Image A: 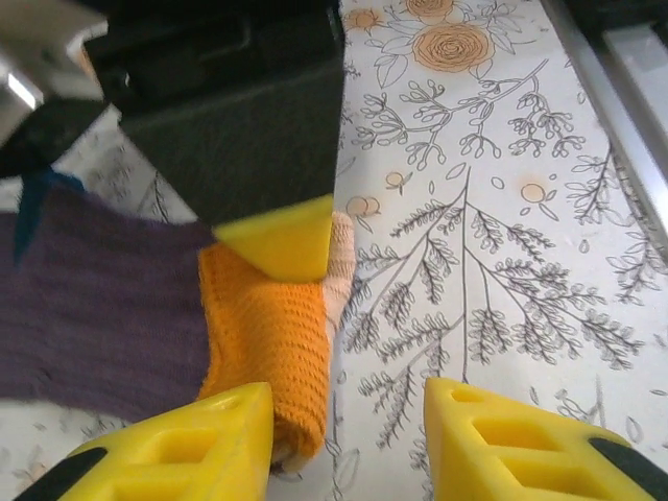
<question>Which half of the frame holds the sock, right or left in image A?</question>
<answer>left</answer>
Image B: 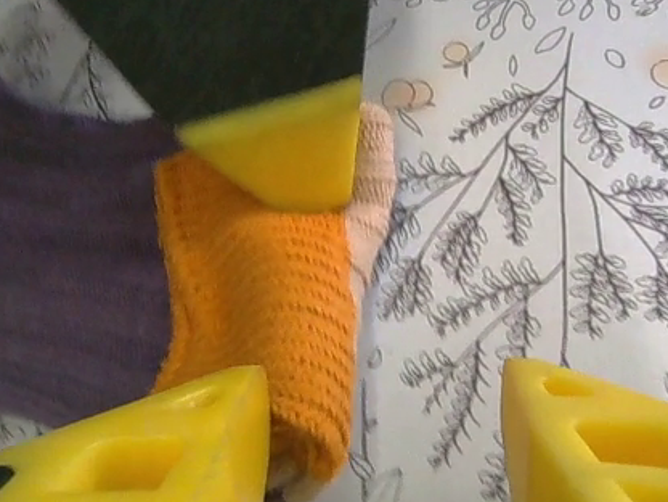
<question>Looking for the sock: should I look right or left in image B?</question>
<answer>left</answer>
